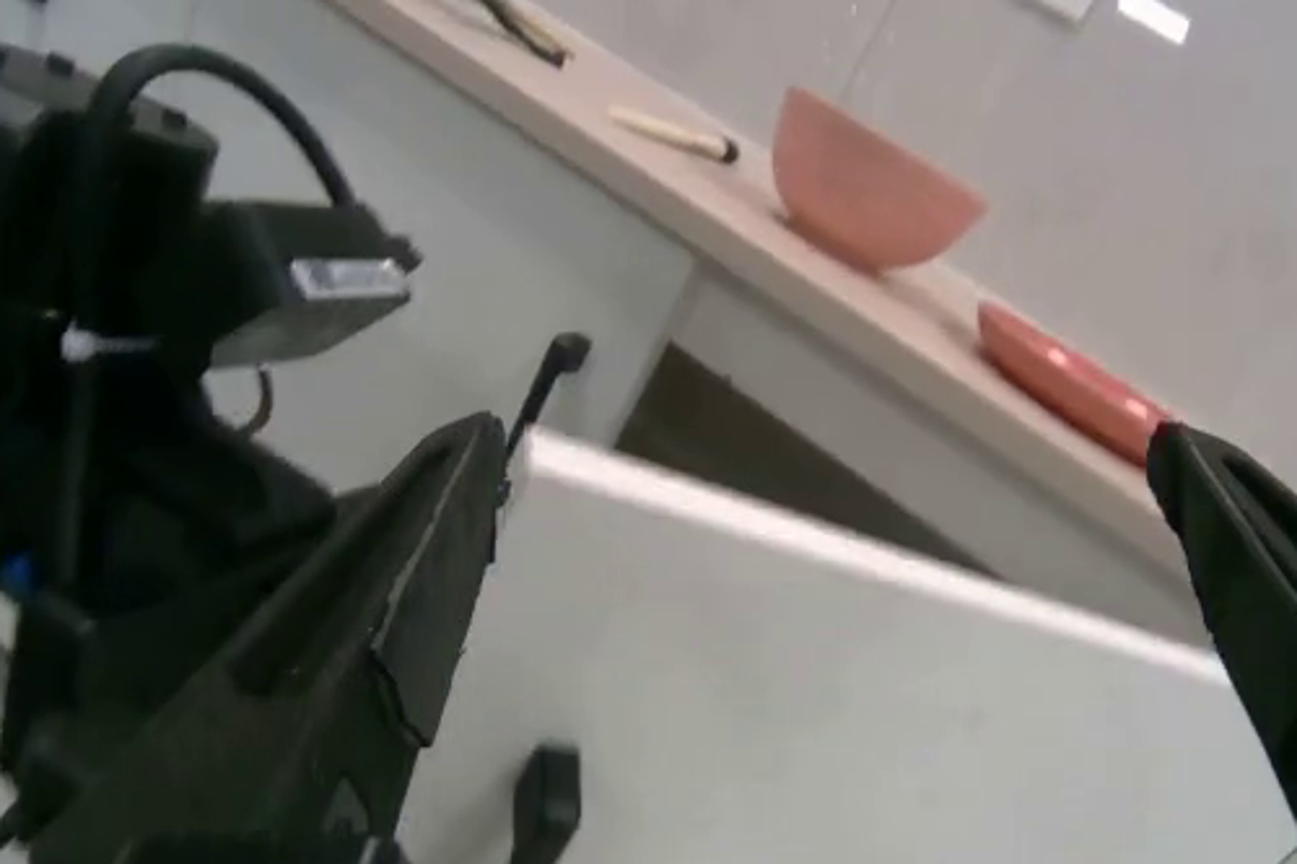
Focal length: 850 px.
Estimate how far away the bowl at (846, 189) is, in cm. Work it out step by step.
Actual span ~ 12.0 cm
Edge pixels: (773, 145), (944, 248)
Span in the image = sqrt((944 - 773)**2 + (248 - 145)**2) = 200 px
Depth = focal length * actual span / span in the image = 850 * 12.0 / 200 = 51.0 cm
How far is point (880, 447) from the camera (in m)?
0.41
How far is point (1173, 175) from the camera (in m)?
0.85
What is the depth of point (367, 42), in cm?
47.3
